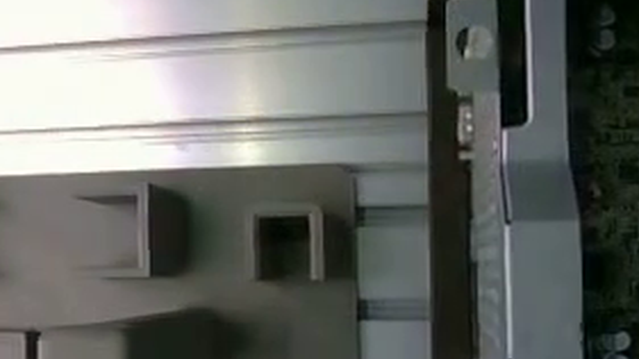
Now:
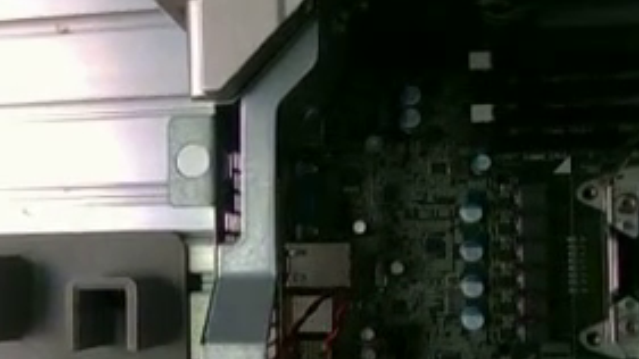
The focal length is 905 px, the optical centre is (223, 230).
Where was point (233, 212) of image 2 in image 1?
[518, 97]
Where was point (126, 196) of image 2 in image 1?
[286, 130]
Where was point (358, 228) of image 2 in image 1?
hidden
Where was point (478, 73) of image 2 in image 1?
out of view
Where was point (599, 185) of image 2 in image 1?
out of view
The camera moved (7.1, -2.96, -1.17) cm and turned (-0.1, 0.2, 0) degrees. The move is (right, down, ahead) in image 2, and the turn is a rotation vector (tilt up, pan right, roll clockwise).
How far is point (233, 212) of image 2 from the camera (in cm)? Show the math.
Match in image 1: (518, 97)
Lens distortion: small
Without the rotation = (518, 97) rotated by (0.1, -0.2, 0) degrees = (515, 96)
Shift in x = 515 - 233 = 282 px
Pixels from centre = 515 - 223 = 292 px
Depth = (focal length · move right - pixels from centre · move ahead) / shift = (905 · 7.1 - 292 · (-1.17)) / 282 = (6425.5 - (-341.64)) / 282 = 6767.14 / 282 = 24.0 cm
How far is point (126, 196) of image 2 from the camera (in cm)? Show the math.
Match in image 1: (286, 130)
Lens distortion: small
Without the rotation = (286, 130) rotated by (0.1, -0.2, 0) degrees = (283, 128)
Shift in x = 283 - 126 = 157 px
Pixels from centre = 283 - 223 = 60 px
Depth = (focal length · move right - pixels from centre · move ahead) / shift = (905 · 7.1 - 60 · (-1.17)) / 157 = (6425.5 - (-70.2)) / 157 = 6495.7 / 157 = 41.4 cm
